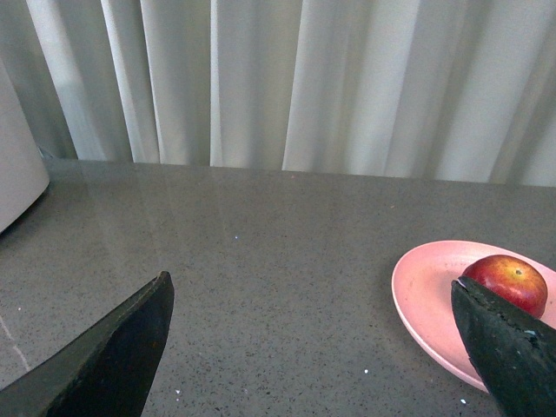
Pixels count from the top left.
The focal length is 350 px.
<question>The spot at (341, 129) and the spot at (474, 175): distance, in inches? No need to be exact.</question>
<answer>11 in</answer>
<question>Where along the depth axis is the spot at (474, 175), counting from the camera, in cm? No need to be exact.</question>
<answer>69 cm, roughly.</answer>
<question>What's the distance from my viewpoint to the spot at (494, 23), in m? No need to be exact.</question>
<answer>Approximately 0.56 m.</answer>
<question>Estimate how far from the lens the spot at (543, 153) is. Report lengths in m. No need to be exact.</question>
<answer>Somewhere near 0.66 m.</answer>
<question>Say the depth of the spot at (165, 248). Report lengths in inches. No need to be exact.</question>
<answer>It's roughly 20 in from the lens.</answer>
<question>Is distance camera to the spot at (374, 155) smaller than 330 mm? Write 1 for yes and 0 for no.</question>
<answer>0</answer>
